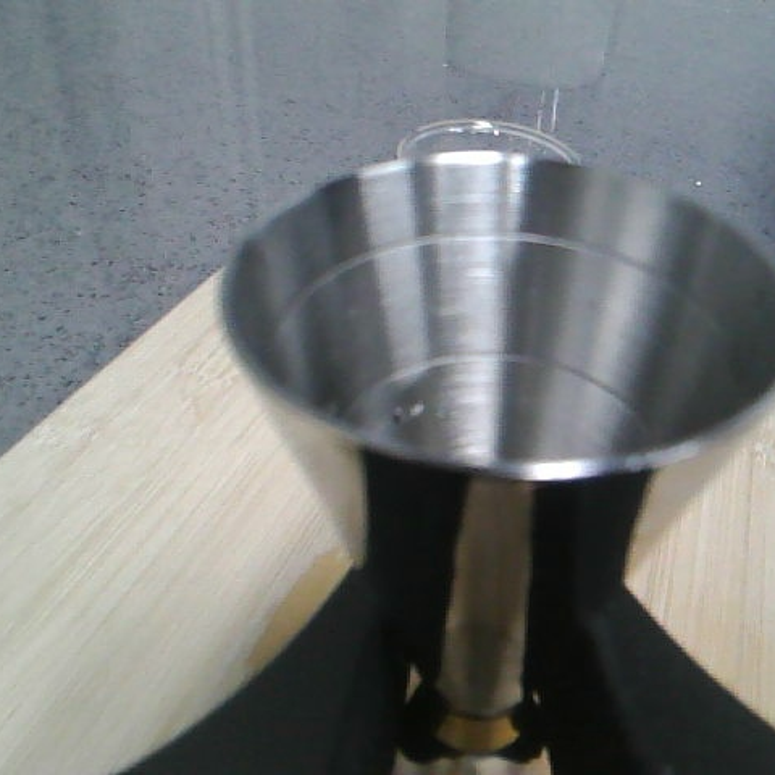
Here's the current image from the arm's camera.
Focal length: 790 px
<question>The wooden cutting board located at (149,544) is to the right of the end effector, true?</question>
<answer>No</answer>
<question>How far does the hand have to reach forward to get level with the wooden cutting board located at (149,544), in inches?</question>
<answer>2.2</answer>
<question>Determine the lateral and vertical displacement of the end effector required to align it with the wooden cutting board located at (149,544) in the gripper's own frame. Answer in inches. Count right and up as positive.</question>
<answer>(-2.9, -1.2)</answer>
